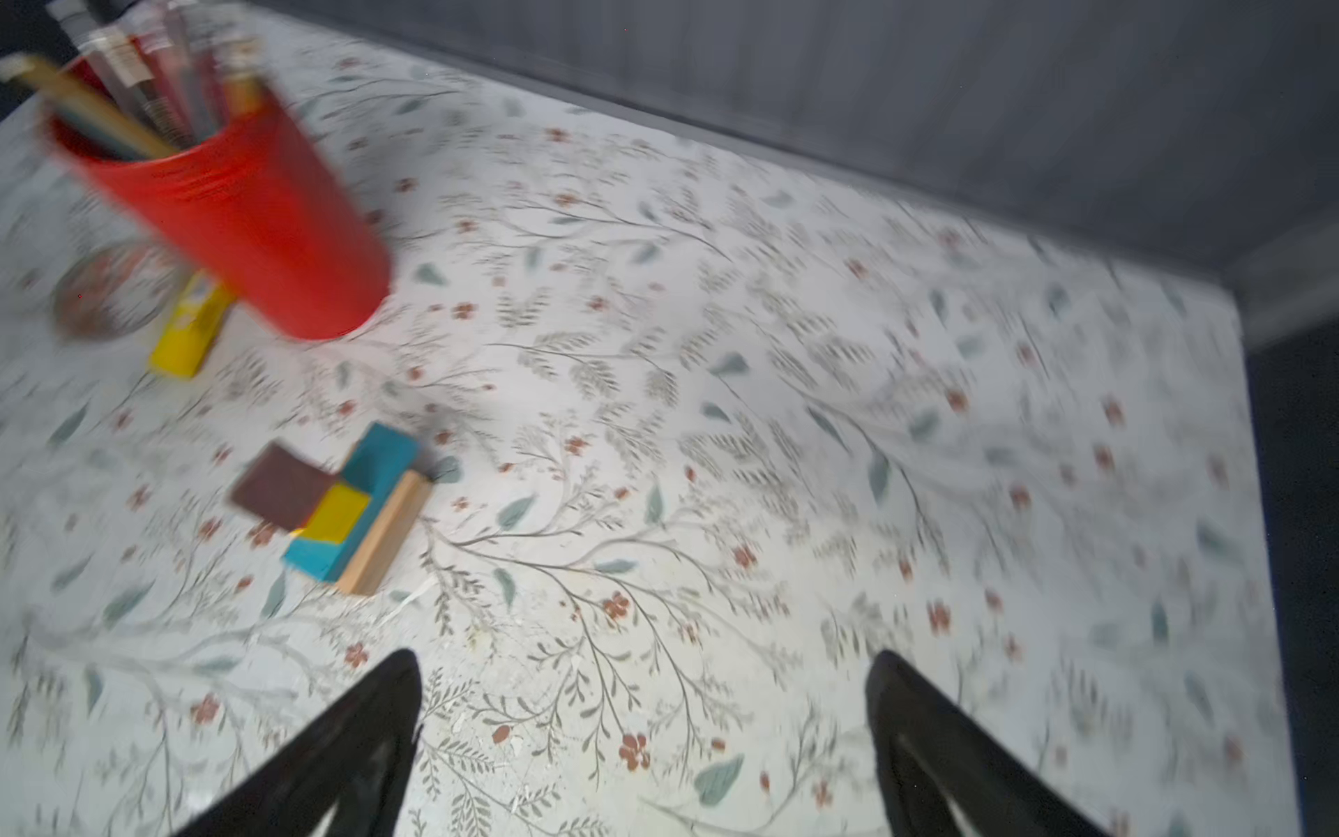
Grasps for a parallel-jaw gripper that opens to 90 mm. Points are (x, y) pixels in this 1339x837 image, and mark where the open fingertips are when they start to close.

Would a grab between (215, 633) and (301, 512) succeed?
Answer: No

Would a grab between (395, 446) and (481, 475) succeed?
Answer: No

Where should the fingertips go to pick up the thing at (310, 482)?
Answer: [[254, 548], [329, 437]]

